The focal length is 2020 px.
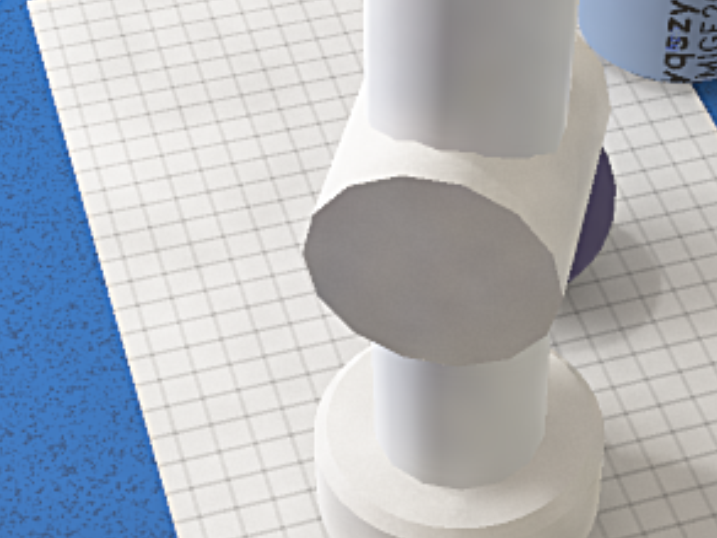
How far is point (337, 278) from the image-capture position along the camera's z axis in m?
0.515

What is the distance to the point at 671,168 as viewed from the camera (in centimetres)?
72.5

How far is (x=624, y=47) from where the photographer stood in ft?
2.451

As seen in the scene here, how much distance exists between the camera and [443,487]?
583mm

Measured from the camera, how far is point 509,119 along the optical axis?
0.483 m

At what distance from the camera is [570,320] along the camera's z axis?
2.214 feet

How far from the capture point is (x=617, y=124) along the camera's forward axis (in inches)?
29.22

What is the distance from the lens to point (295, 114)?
75.0cm
